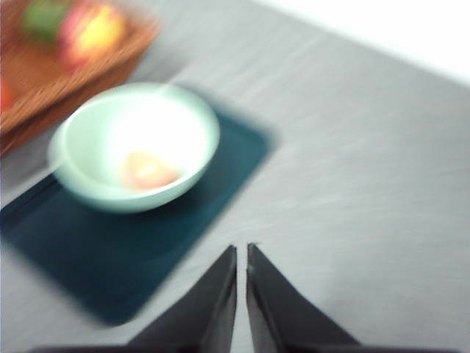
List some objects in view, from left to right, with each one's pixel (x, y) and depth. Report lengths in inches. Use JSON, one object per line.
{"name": "orange food piece", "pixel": [7, 97], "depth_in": 15.7}
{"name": "green fruit", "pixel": [42, 19], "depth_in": 15.8}
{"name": "brown wicker basket", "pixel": [46, 93], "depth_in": 13.1}
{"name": "light green bowl", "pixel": [87, 153], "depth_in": 13.1}
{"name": "red yellow apple", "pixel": [89, 30], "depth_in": 15.4}
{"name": "dark tray", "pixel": [111, 264], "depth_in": 11.4}
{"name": "orange food piece", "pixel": [142, 170], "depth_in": 12.6}

